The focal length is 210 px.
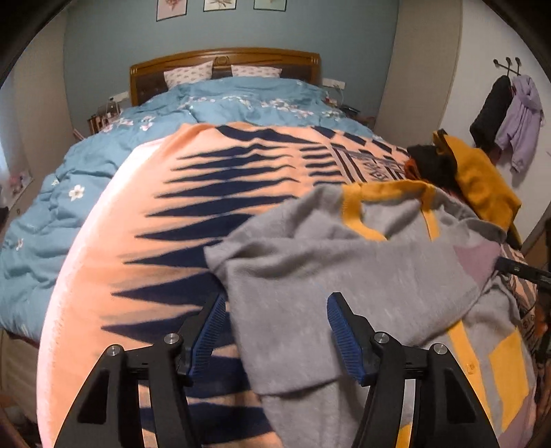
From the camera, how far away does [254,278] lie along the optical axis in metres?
0.148

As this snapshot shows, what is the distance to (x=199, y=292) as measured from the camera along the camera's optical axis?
16.8 cm

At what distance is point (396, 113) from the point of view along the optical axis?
1.645 metres

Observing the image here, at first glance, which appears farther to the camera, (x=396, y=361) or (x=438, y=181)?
(x=438, y=181)

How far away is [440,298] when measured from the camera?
147 millimetres

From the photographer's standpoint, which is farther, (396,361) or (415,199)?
(415,199)

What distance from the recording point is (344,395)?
102mm

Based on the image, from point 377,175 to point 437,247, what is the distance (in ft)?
0.565

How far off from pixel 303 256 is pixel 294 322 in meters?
0.050

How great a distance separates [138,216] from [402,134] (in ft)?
7.546

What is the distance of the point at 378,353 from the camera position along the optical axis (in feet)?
0.221

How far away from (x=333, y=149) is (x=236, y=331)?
1.184 feet

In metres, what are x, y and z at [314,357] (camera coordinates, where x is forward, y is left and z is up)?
(0.115, -0.023, -0.070)

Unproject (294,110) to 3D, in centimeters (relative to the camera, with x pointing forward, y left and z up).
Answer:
(102.9, -9.7, 74.2)

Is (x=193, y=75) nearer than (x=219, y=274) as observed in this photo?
No

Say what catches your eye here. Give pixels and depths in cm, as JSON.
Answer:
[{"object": "grey cardigan", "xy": [362, 276], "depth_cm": 16.0}]

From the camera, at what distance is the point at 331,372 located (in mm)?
108

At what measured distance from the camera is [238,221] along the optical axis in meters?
0.227
